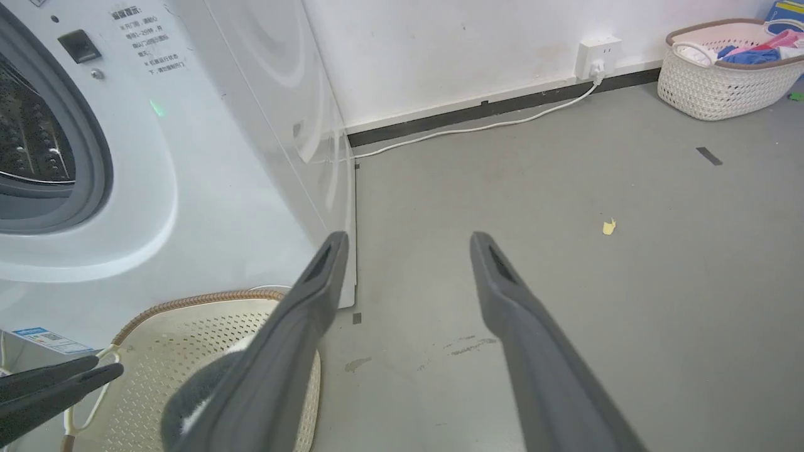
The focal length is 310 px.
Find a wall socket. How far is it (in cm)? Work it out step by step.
Position in the image: (598, 49)
Opposite edges: (576, 60), (620, 55)
Size in pixels = √((620 − 576)² + (60 − 55)²) = 44 px
True size ≈ 11.2 cm
Distance = focal length × true size / size in pixels = 310 × 11.2 / 44 = 78.9 cm
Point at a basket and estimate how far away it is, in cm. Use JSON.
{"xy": [718, 90], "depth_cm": 66.6}
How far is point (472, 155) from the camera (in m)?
0.803
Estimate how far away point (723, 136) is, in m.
0.687
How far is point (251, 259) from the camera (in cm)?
41.4
